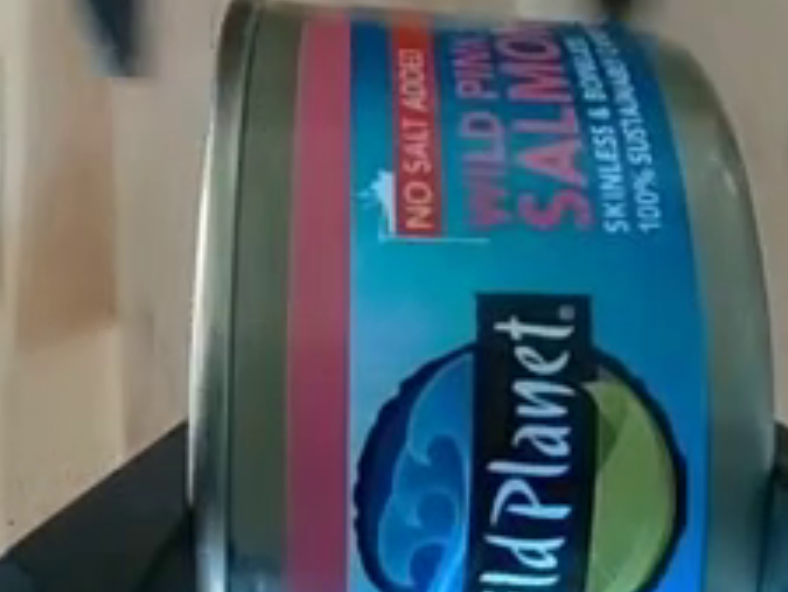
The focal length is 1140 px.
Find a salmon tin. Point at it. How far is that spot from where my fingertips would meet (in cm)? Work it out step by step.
Where the fingertips would meet: pixel (462, 468), depth ≈ 11.0 cm
Salmon tin: pixel (478, 474), depth ≈ 8.3 cm
Ahead = object depth - fingertip depth = 8.3 - 11.0 = -2.7 cm
Right of the fingertips ≈ -0.1 cm
Down from the fingertips ≈ -0.4 cm
Distance = √(ahead² + right² + down²) = √((-2.7)² + (-0.1)² + (-0.4)²) = 2.7 cm
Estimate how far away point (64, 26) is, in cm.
38.3
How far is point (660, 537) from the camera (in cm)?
8.5
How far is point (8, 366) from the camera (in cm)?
34.3
